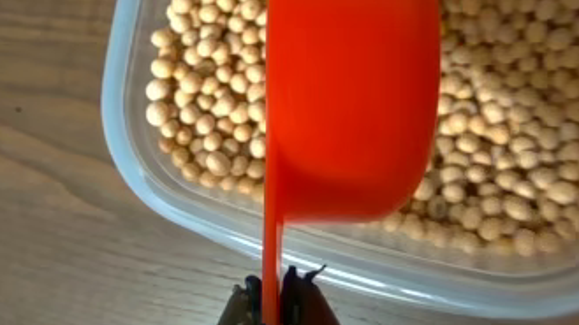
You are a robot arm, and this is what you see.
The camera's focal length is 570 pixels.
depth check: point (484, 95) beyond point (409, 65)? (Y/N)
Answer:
Y
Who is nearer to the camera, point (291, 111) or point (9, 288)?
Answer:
point (291, 111)
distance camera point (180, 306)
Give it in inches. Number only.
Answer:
10.0
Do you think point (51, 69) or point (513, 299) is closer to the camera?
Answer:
point (513, 299)
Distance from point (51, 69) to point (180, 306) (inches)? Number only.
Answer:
5.1
